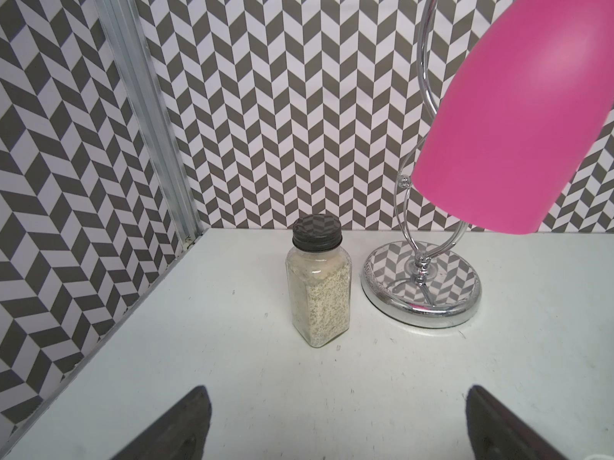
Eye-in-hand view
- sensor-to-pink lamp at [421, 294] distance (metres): 0.282
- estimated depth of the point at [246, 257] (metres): 0.407
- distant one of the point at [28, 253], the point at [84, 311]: point at [84, 311]
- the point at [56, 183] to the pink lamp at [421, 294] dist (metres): 0.426
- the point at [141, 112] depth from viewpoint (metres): 0.409
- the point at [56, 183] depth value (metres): 0.309
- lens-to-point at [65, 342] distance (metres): 0.311
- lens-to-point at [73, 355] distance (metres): 0.320
